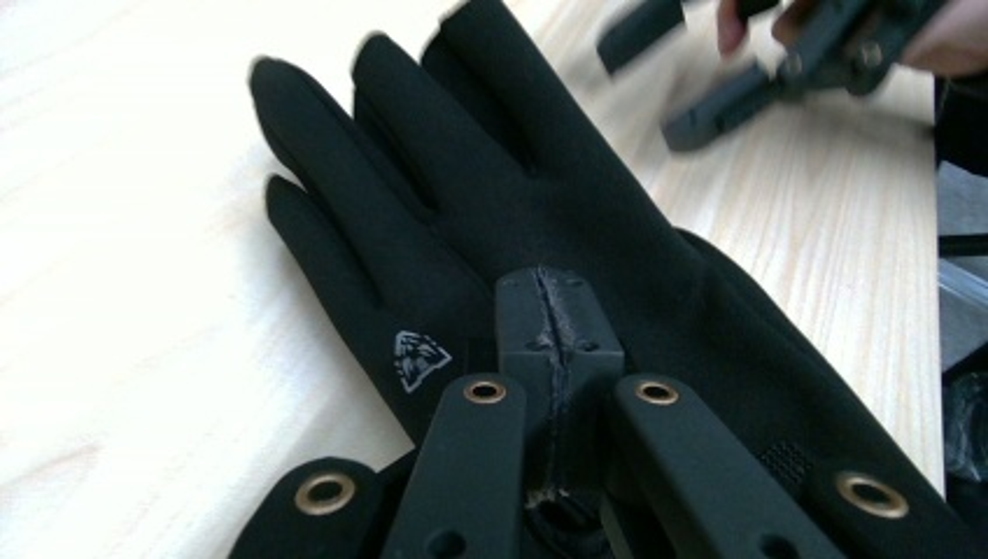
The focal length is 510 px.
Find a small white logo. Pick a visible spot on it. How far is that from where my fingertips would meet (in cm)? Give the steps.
Where the fingertips would meet: at (537, 313), depth ~ 11.4 cm
Small white logo: at (422, 357), depth ~ 13.6 cm
Ahead = object depth - fingertip depth = 13.6 - 11.4 = 2.2 cm
Right of the fingertips ~ -2.9 cm
Down from the fingertips ~ 1.3 cm
Straight-line distance = sqrt(ahead**2 + right**2 + down**2) = sqrt(2.2**2 + (-2.9)**2 + 1.3**2) = 3.9 cm
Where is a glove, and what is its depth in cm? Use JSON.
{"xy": [471, 185], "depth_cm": 17.9}
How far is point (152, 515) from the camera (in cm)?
12.7
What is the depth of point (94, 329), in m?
0.146
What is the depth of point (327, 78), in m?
0.219
